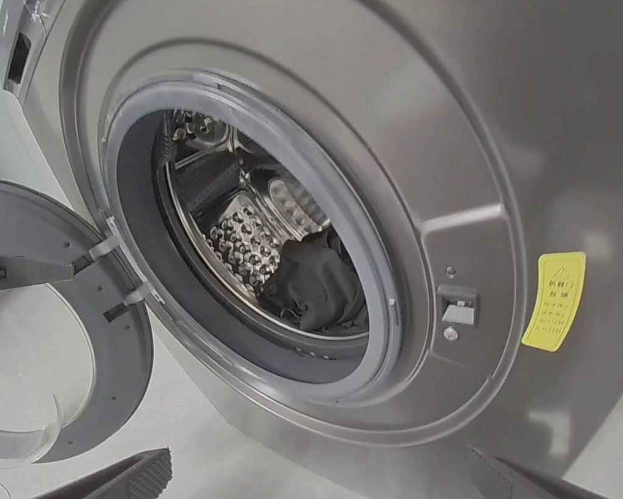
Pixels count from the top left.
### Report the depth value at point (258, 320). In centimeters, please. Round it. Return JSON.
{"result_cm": 42}

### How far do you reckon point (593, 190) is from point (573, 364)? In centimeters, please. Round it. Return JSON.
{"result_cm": 9}

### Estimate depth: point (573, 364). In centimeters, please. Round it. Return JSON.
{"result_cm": 13}

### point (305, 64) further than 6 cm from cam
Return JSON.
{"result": true}

